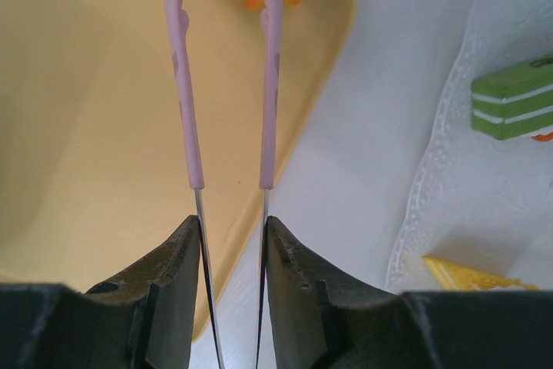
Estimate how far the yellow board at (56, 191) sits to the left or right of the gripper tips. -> 128 mm to the left
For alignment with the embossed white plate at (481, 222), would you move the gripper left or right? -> right
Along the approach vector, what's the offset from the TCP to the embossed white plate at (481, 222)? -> approximately 51 mm
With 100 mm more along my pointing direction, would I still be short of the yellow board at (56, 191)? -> nope
